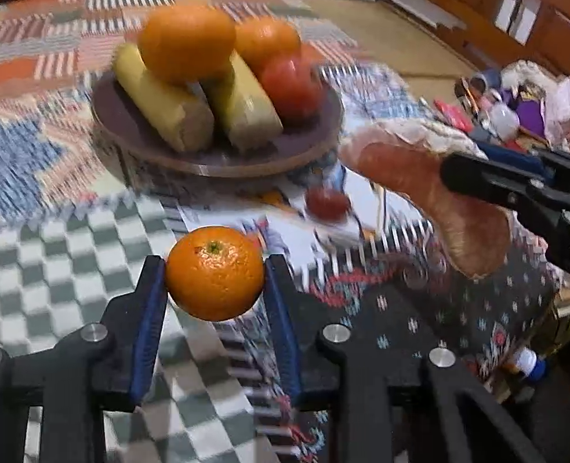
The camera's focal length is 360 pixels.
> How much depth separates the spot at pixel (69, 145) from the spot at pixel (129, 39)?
47.5 centimetres
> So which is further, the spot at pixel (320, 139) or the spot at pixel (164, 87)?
The spot at pixel (320, 139)
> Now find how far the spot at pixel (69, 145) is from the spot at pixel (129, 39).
64.8 centimetres
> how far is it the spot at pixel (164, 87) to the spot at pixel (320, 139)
10.9 centimetres
